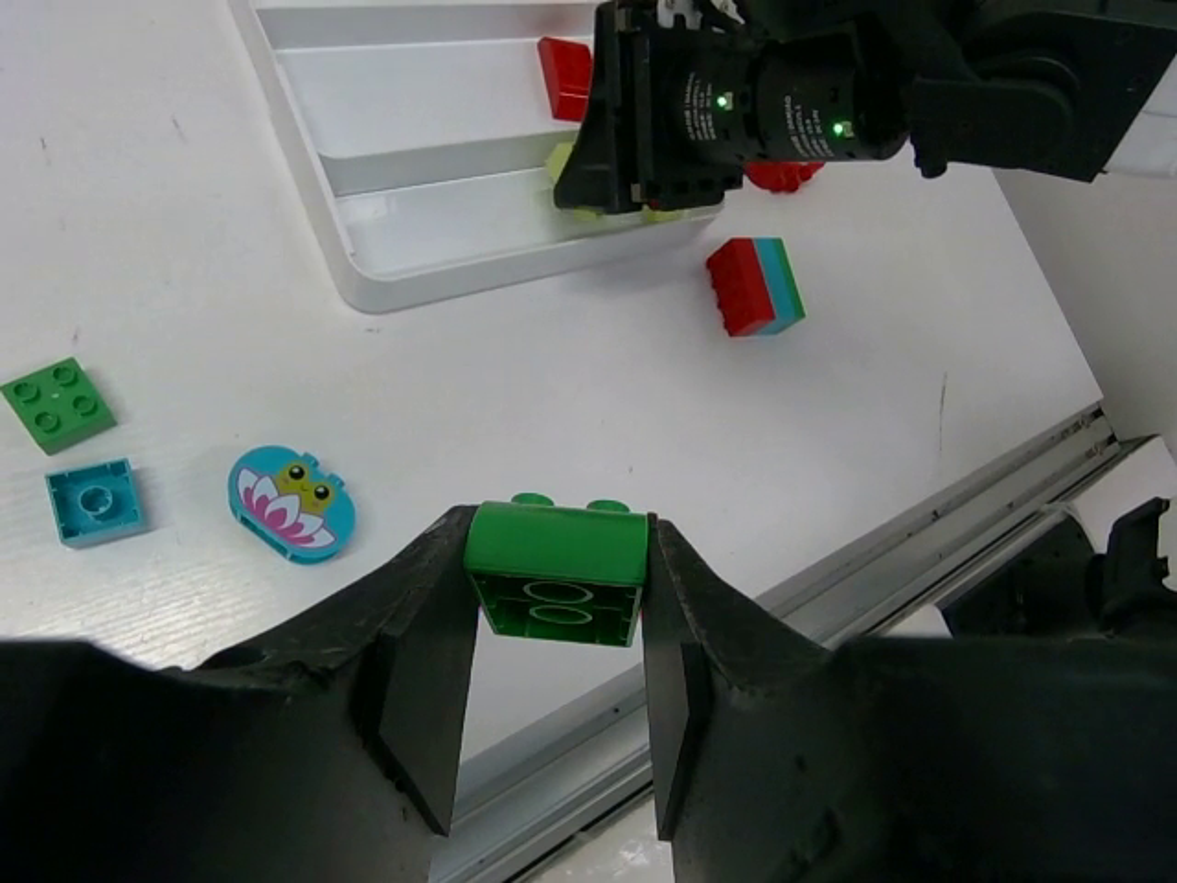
1. Please identify which of the red lego near (738, 276) and the green lego near (59, 405) is nearest the camera. Use a full sentence.
Checking the red lego near (738, 276) against the green lego near (59, 405), the one with less depth is the green lego.
